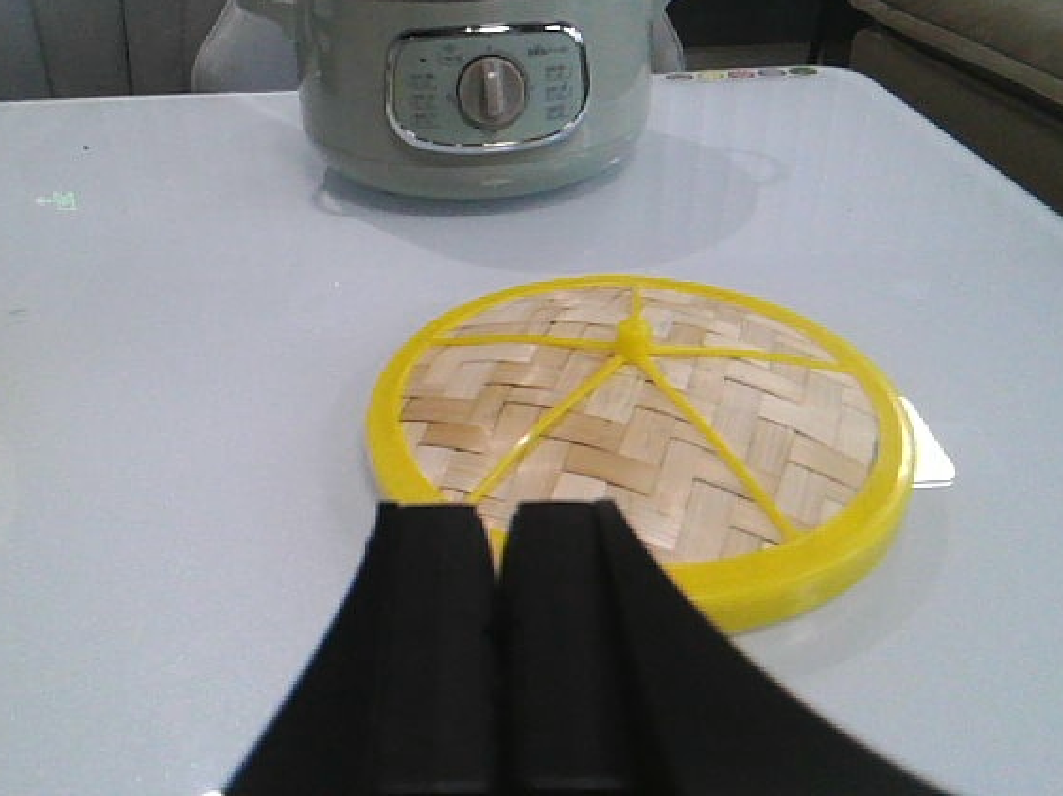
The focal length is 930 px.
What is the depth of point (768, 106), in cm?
77.7
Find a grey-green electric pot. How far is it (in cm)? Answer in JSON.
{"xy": [470, 38], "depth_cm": 53.0}
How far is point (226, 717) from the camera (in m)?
0.286
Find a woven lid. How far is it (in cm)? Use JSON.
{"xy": [744, 437], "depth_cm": 34.4}
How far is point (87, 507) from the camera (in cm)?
37.0
